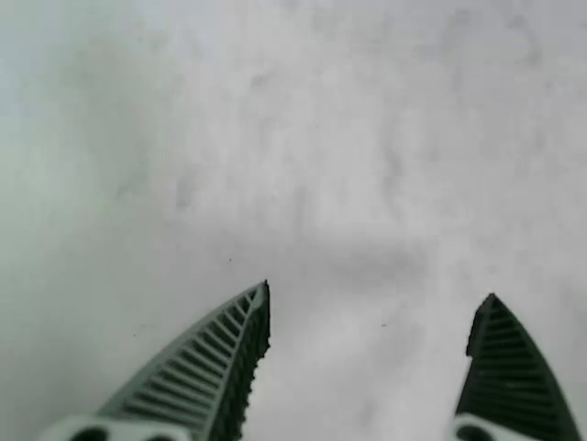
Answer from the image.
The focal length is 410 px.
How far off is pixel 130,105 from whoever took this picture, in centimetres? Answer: 16.5
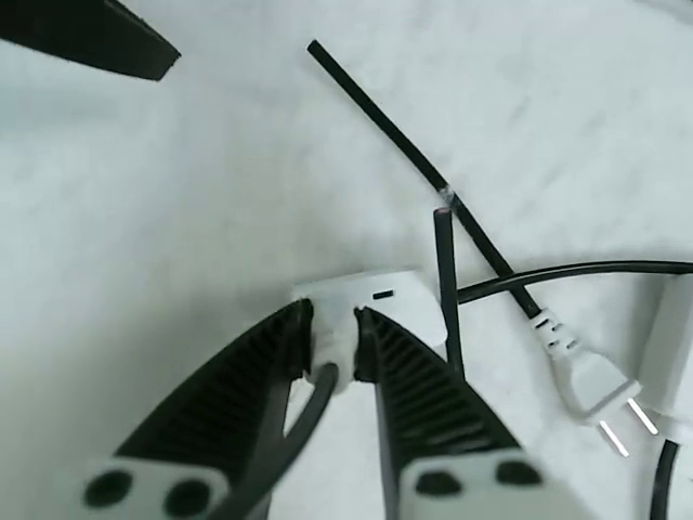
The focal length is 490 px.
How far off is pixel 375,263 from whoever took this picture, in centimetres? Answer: 18.1
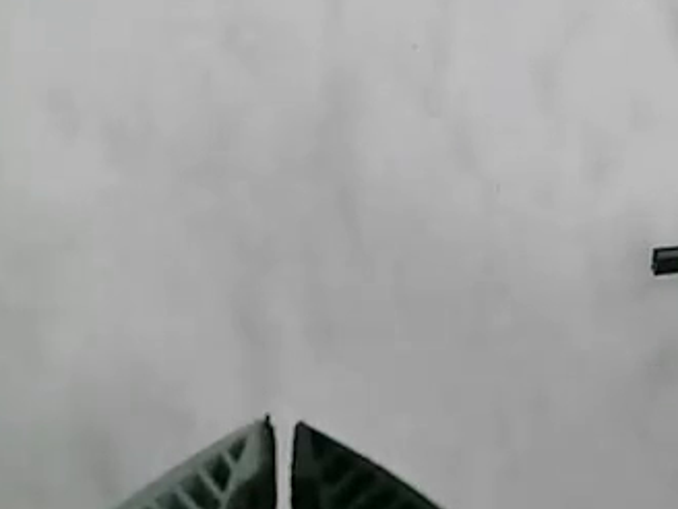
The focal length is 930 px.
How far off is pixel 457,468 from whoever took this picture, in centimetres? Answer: 17.6
